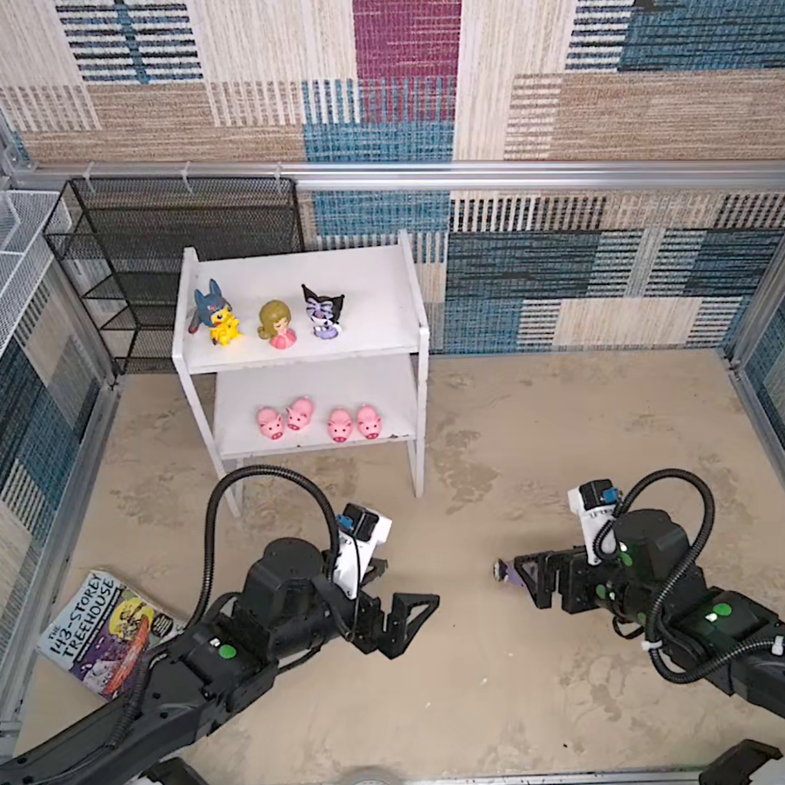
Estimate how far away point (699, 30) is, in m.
0.83
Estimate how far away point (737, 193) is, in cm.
102.7
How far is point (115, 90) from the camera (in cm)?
87.4
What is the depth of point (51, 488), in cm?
108.0
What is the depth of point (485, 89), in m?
0.89
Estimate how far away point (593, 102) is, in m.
0.91
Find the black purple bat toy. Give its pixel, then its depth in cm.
(323, 311), 74.6 cm
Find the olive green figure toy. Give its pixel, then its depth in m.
(274, 315), 0.752 m
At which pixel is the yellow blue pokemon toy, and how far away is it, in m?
(213, 312), 0.750 m
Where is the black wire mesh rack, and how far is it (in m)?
(124, 242), 1.064 m
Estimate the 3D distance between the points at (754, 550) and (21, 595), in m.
1.10
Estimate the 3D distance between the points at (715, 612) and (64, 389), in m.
1.04
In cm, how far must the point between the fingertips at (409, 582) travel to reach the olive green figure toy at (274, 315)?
34.9
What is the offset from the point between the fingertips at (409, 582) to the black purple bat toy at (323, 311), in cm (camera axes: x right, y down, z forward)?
-9.8, -31.5, -3.3
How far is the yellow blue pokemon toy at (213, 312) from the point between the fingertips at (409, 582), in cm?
38.7
